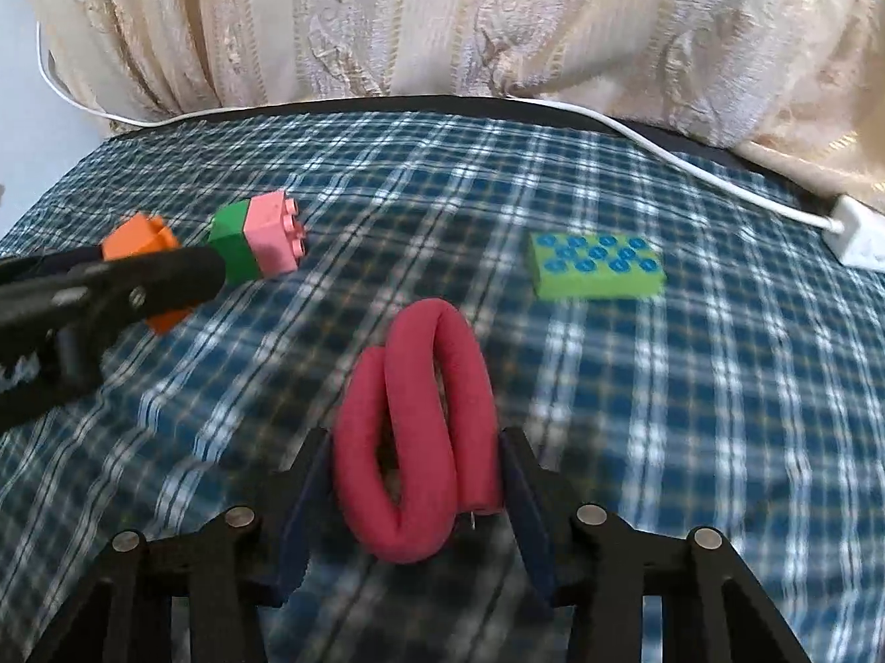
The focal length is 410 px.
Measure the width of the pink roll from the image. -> 4.6 centimetres
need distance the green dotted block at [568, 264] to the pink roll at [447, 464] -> 10.6 centimetres
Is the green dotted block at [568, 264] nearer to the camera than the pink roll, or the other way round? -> the pink roll
